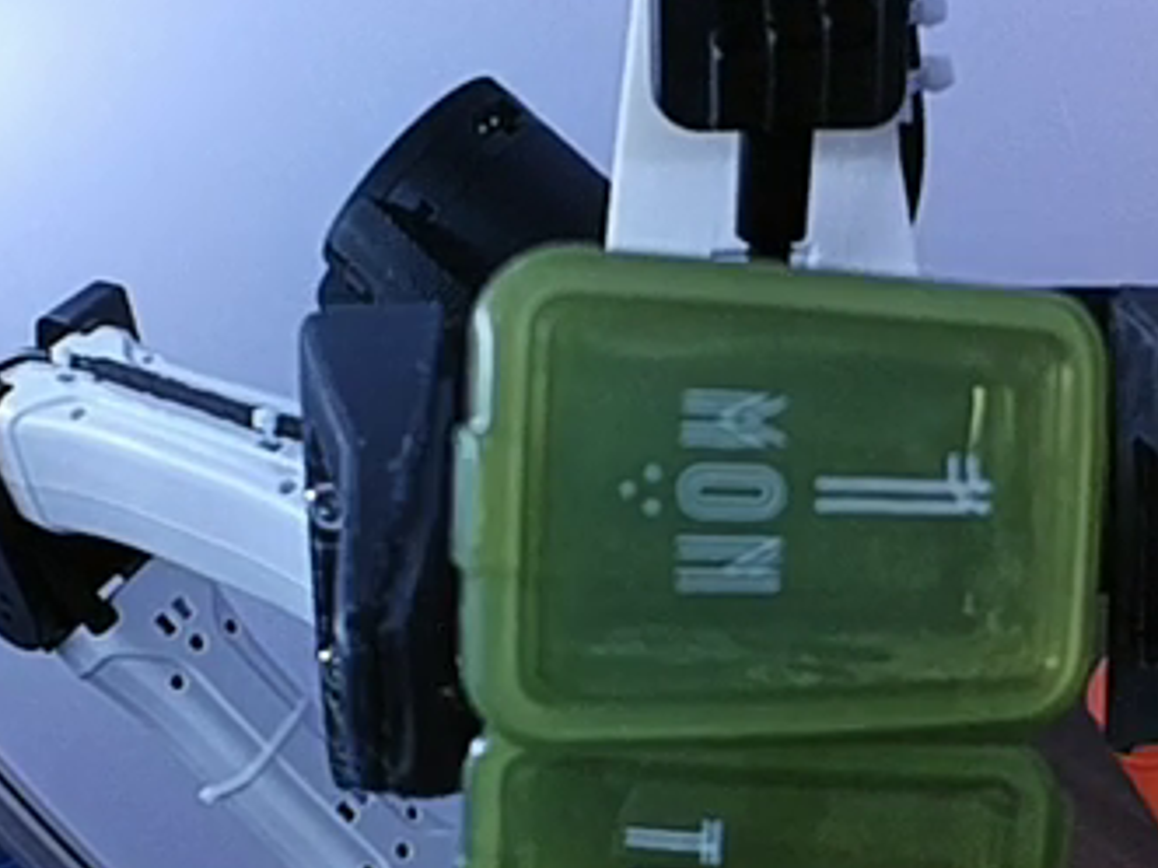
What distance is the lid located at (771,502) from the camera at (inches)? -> around 2.9 inches
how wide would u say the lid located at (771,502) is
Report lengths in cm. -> around 2.9 centimeters
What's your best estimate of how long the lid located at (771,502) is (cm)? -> around 4.1 centimeters
